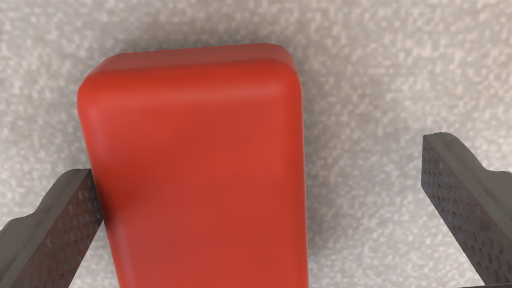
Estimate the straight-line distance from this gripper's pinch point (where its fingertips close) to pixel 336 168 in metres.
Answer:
0.040

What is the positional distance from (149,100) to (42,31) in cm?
5.7

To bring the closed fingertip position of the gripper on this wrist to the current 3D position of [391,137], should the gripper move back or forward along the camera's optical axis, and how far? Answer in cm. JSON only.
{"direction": "forward", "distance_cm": 2.0}

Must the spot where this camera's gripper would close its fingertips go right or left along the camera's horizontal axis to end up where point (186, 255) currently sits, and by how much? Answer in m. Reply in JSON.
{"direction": "left", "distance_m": 0.024}

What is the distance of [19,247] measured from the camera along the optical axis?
12.0 cm

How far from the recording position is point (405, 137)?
18.3cm

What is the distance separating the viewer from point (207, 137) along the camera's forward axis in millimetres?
143

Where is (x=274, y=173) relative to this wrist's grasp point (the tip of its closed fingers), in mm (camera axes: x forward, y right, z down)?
(-15, 5, -2)

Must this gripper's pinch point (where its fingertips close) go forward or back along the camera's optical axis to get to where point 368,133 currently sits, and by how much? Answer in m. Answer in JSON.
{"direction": "forward", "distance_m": 0.019}

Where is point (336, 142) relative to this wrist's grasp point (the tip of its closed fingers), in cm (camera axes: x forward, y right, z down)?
(2.0, 3.0, -1.2)

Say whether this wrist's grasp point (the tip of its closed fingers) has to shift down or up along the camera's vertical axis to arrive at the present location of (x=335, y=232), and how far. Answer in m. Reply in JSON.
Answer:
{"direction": "down", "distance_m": 0.026}

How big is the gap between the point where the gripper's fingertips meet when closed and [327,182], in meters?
0.039

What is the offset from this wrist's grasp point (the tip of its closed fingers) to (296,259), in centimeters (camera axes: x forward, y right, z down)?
(0.1, 1.3, 2.8)

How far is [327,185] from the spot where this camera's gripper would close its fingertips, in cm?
4.0

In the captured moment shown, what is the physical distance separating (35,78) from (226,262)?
95 millimetres

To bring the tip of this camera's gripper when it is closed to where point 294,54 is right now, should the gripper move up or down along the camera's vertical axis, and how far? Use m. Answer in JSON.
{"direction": "up", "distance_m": 0.043}

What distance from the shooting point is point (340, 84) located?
0.174 metres

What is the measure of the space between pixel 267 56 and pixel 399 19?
0.053 m

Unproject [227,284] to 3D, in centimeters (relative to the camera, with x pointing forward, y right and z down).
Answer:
(16.6, -1.0, 4.9)

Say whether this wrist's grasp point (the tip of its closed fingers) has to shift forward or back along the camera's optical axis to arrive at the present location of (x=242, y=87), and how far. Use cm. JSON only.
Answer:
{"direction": "back", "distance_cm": 2.5}
